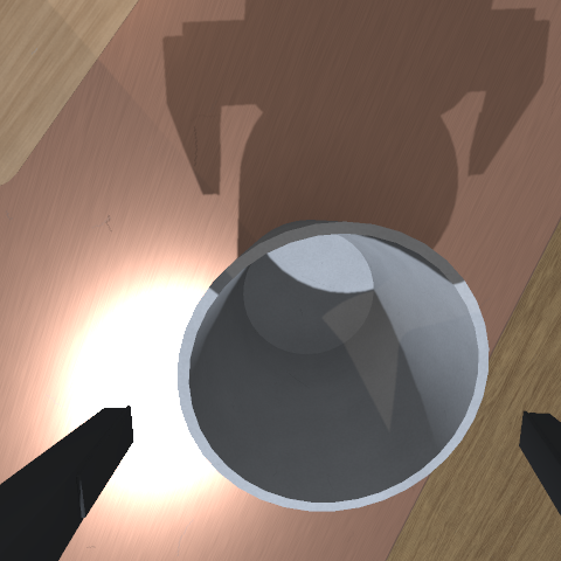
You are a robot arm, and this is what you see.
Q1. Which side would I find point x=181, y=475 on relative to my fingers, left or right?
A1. Left.

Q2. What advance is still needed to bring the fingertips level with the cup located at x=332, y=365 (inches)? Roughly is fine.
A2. 3 in.

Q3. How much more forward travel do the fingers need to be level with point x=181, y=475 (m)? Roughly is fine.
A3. 0.09 m.

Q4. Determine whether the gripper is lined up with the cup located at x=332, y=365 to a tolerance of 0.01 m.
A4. No.

